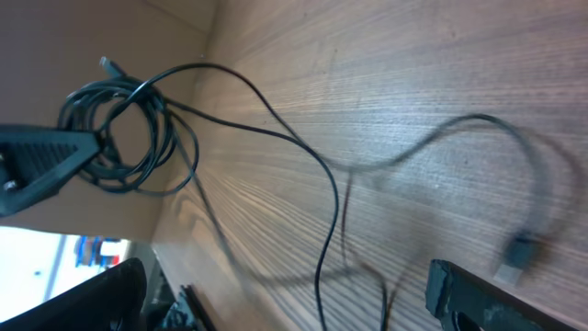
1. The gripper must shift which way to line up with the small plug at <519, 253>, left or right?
Right
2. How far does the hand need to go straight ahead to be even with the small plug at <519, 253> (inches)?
About 2.8 in
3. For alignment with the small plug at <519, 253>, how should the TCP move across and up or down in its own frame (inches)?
5.5 in to the right, 2.1 in down
